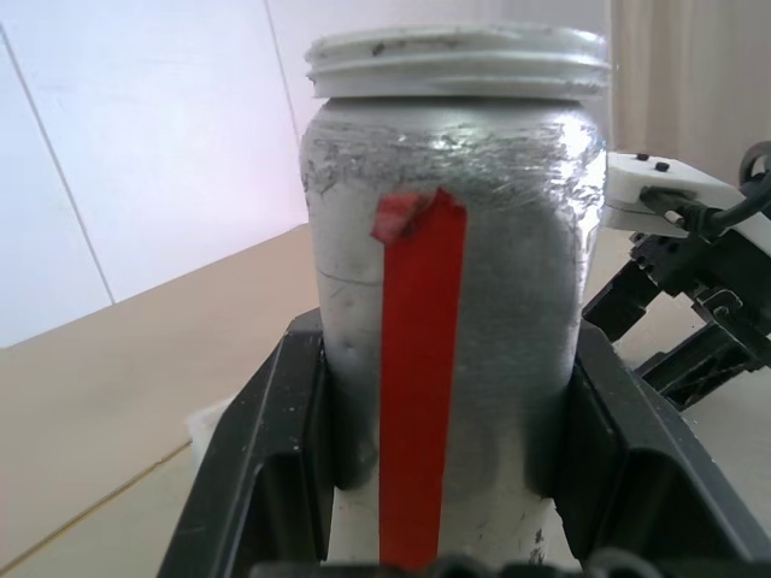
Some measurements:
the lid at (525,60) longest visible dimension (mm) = 40
